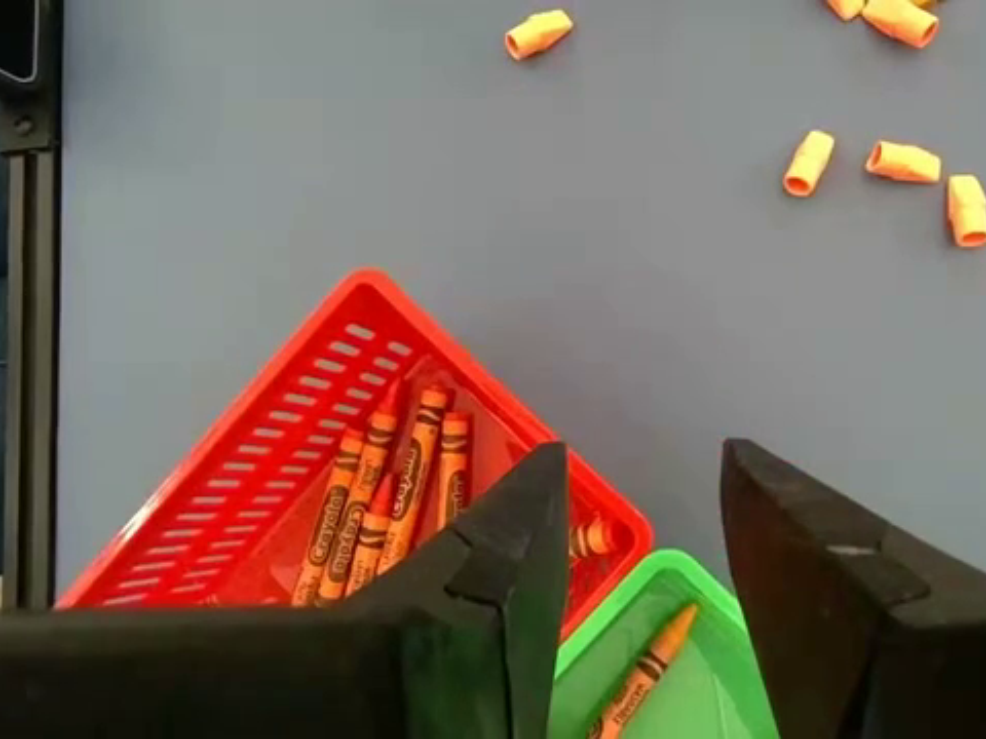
Measuring the orange crayon stub at 350,444's sideways offset from the gripper along the camera's right-to-left axis, is it positive or negative?
A: positive
B: negative
=> A
If you stood in front of the camera looking at it, would the green tray at 705,701 be on your left?
A: no
B: yes
=> B
